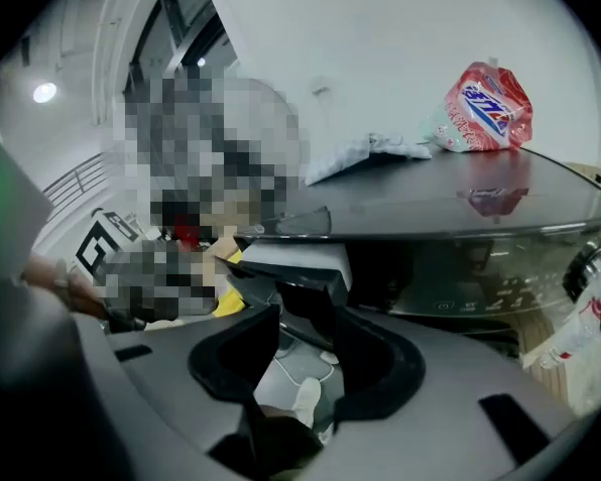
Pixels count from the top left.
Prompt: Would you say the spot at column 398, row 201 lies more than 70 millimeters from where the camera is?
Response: Yes.

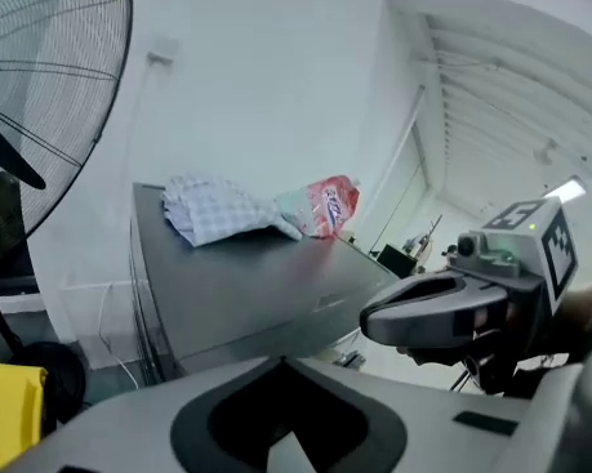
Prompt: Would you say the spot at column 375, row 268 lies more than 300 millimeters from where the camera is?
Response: Yes.

